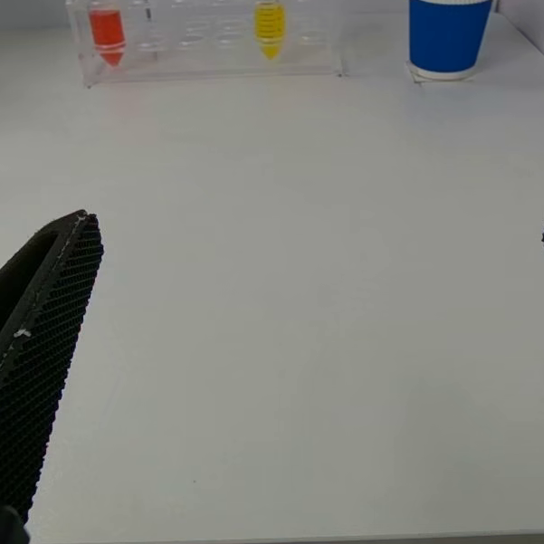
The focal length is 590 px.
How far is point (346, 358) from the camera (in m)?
0.27
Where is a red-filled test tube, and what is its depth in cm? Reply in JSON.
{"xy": [102, 17], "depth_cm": 51.5}
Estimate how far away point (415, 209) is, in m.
0.37
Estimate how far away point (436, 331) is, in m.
0.29
